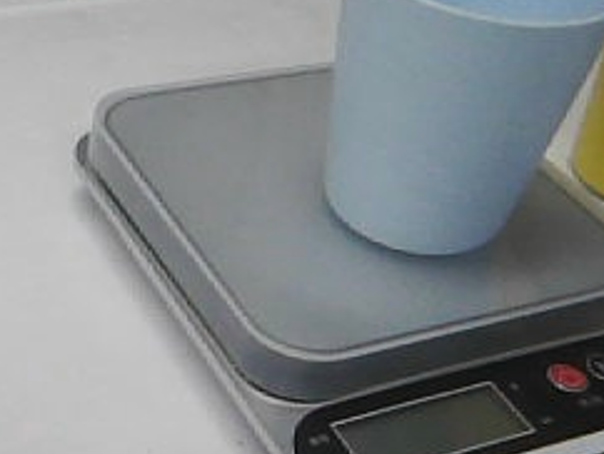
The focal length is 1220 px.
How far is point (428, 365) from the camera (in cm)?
35.2
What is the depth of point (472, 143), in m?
0.34
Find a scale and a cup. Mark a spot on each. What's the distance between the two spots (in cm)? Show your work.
Scale: at (443, 405), depth: about 34.6 cm
Cup: at (460, 118), depth: about 32.9 cm
Difference across the image: about 7.8 cm
Depth difference = 34.6 - 32.9 = 1.7 cm
Distance = sqrt(difference across the image^2 + depth difference^2) = sqrt(7.8^2 + 1.7^2) = 8.0 cm
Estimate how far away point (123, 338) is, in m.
0.39
